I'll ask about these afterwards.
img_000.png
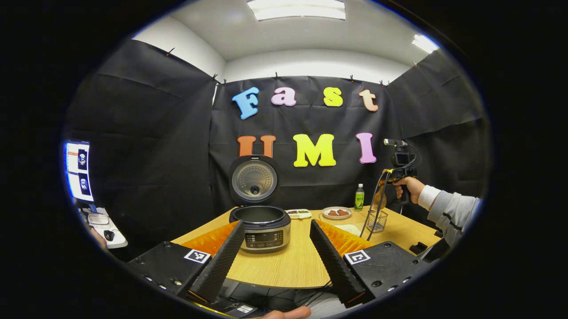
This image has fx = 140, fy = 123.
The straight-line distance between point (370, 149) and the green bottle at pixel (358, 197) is 50 centimetres.
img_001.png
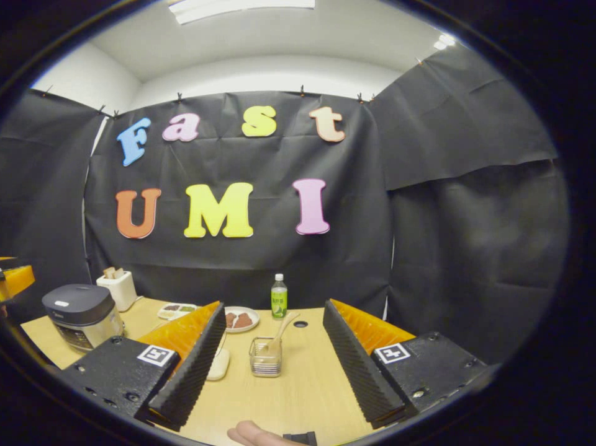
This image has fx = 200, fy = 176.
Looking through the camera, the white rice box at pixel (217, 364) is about 35 centimetres away.
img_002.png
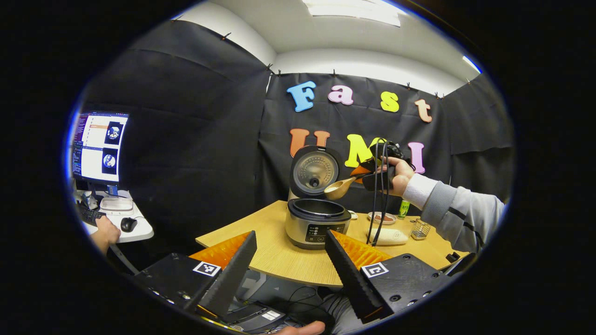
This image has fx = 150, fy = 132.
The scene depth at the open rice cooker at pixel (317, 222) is 42 centimetres.
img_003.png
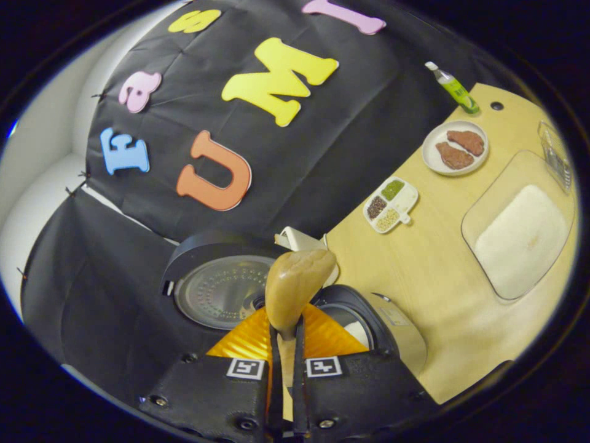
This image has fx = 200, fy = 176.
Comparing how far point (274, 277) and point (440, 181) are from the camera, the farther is point (440, 181).
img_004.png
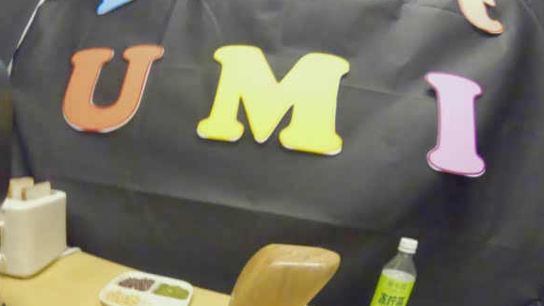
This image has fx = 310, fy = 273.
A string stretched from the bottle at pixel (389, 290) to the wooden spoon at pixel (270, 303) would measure 44 centimetres.
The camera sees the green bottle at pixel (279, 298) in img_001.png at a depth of 70 centimetres.
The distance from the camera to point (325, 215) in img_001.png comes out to 99 centimetres.
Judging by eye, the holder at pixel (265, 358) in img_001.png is 35 centimetres from the camera.
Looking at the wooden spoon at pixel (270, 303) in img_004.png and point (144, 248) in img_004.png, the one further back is point (144, 248) in img_004.png.
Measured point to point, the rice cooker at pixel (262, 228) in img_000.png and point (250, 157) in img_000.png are 31 centimetres apart.
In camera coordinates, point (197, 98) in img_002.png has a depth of 65 centimetres.
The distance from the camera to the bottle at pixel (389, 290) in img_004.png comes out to 42 centimetres.
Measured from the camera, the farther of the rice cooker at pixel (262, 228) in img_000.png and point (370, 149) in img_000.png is point (370, 149) in img_000.png.
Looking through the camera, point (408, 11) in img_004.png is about 77 centimetres away.
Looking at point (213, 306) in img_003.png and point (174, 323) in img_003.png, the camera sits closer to point (213, 306) in img_003.png.
